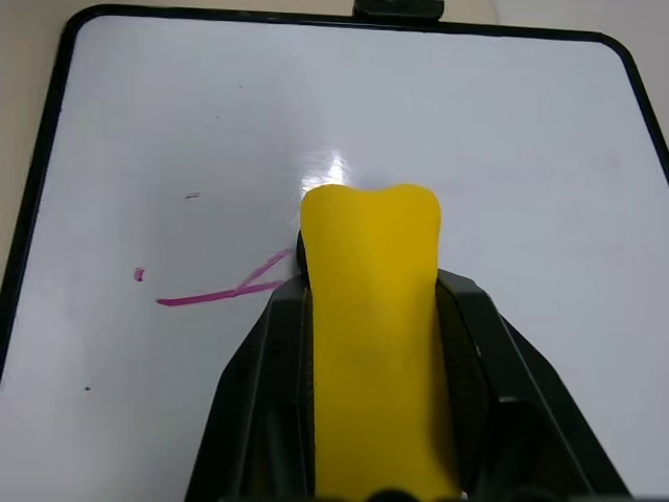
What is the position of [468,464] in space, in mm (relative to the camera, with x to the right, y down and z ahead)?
(24, 37, 70)

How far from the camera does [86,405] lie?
0.095m

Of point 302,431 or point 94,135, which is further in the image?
point 94,135

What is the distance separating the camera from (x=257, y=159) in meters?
0.121

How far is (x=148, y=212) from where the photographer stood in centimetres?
11.2

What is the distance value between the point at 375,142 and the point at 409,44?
0.133 ft

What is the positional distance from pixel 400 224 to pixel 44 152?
0.098m

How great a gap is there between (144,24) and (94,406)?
4.44 inches

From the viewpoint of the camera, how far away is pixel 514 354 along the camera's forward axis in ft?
0.222

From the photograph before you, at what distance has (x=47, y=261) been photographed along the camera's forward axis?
4.08 inches

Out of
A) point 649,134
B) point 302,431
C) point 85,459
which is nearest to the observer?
point 302,431

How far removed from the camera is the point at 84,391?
0.096 m

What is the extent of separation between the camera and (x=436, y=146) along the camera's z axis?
12.7 centimetres

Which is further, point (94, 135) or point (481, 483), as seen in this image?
point (94, 135)

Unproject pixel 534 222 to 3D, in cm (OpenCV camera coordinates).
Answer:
(6.1, -0.8, 12.2)

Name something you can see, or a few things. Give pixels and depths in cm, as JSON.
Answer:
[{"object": "eraser", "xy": [370, 282], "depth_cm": 9.0}, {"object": "thin pink stroke", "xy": [214, 295], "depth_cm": 10.8}]

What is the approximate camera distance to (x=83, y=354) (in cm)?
9.8

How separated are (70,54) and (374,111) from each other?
0.304 feet
